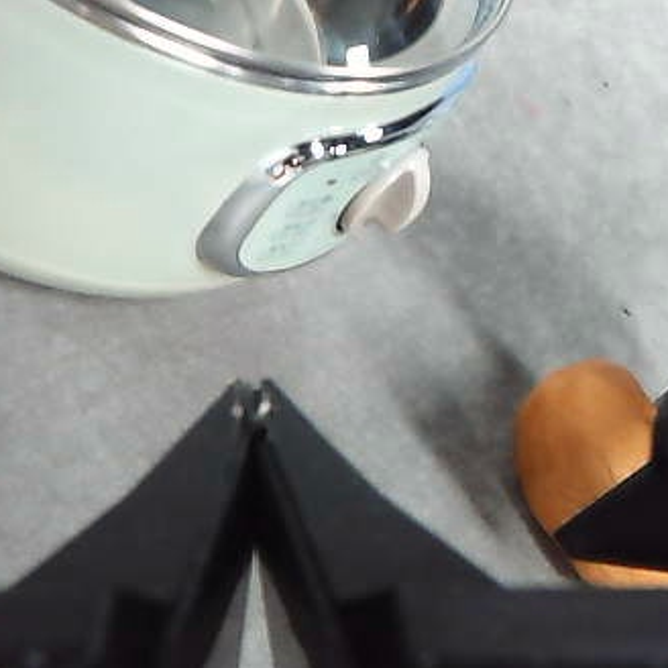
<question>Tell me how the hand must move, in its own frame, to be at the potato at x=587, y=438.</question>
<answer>12.7 centimetres right / 12.9 centimetres down / 19.7 centimetres forward</answer>
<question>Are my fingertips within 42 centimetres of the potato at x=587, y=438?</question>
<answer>yes</answer>
